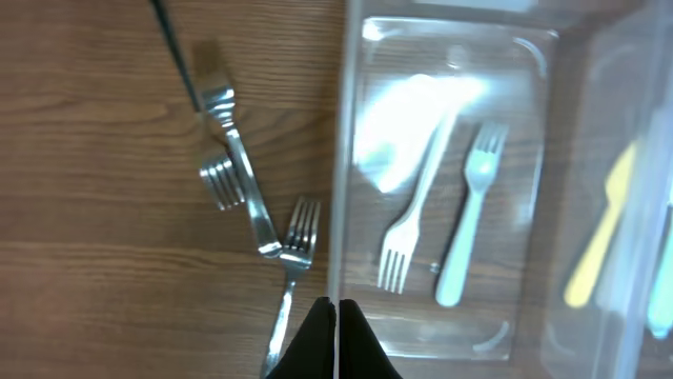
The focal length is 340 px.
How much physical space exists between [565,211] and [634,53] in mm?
139

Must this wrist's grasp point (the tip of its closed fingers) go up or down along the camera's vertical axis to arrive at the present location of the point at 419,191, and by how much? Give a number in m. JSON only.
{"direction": "up", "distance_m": 0.033}

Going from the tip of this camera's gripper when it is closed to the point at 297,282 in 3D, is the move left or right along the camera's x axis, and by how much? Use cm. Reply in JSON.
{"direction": "left", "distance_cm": 3.5}

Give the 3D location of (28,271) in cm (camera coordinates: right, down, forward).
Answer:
(-27.4, 7.1, 30.0)

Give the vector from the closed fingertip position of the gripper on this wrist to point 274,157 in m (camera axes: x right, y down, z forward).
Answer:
(-0.052, -0.062, 0.193)

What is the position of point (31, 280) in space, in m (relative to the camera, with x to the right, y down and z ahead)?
(-0.273, 0.080, 0.301)

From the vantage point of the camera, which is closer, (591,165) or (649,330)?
(591,165)

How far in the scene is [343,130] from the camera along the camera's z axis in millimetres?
286

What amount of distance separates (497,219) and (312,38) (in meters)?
0.22

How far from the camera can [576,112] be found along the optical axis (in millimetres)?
284

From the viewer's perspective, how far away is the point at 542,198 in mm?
295

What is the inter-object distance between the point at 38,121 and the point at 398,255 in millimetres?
325

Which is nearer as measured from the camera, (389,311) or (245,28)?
(245,28)

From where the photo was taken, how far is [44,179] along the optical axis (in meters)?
0.29

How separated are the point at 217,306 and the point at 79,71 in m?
0.23

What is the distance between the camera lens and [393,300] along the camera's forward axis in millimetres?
307

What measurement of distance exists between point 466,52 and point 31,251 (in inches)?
16.16

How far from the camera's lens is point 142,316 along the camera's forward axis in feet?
1.01

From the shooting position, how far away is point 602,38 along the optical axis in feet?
0.90

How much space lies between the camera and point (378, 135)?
0.29 metres

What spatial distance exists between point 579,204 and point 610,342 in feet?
0.45

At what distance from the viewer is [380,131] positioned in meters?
0.29

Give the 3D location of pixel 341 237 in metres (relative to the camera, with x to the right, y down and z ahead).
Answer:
(0.003, 0.041, 0.299)

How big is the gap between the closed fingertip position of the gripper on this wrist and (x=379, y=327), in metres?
0.24

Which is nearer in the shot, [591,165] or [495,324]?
[591,165]
